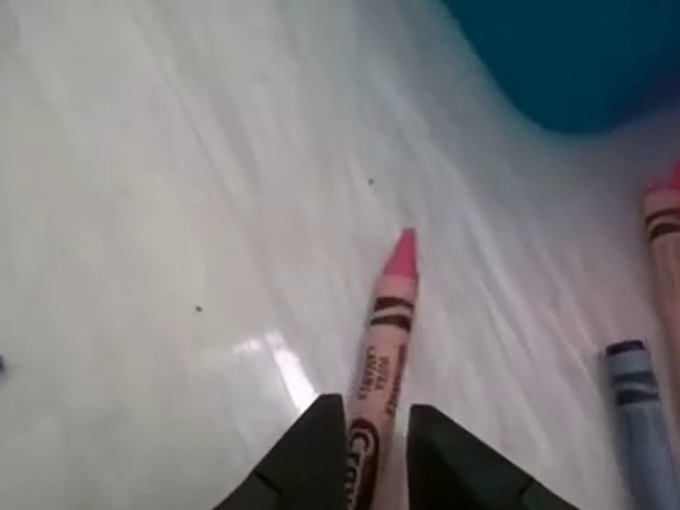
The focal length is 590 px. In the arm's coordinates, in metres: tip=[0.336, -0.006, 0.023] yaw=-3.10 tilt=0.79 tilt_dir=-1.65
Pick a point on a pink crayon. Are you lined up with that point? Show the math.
Pink crayon: pixel (376, 371)
Where the gripper would land if lowered straight down: (365, 434)
Error right in the image ≈ 0.002 m
Error up in the image ≈ 0.012 m
Image right, in the arm's axes = (cos(yaw), sin(yaw)) = (cos(-3.10), sin(-3.10)) = (-0.999, -0.042)
Image up, in the arm's axes = (-sin(yaw), cos(yaw)) = (0.042, -0.999)
Move = error right × image right + error up × image up = 0.002 × (-0.999, -0.042) + 0.012 × (0.042, -0.999) = (-0.001, -0.012) m
Target = tip + move = (0.336, -0.006) + (-0.001, -0.012) = (0.335, -0.018) m
Distance to move = √((-0.001)² + (-0.012)²) = 0.012 m
Lined up (within 0.02 m)? 0.012 < 0.02, so yes
